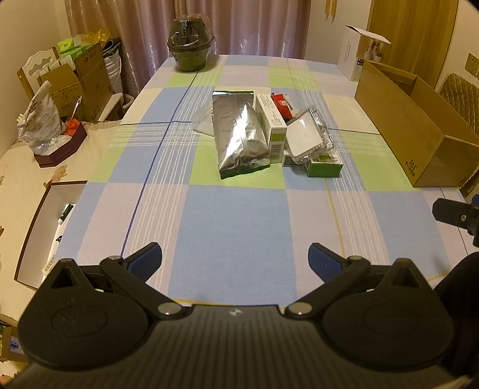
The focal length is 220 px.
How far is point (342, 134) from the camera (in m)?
0.427
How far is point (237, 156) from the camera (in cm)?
33.9
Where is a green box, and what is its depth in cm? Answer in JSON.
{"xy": [325, 165], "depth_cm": 32.7}
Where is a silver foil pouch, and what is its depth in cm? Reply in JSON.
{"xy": [242, 146], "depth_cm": 34.0}
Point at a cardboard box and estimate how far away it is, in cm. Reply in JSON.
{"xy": [423, 131], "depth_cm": 28.8}
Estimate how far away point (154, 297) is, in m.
0.065
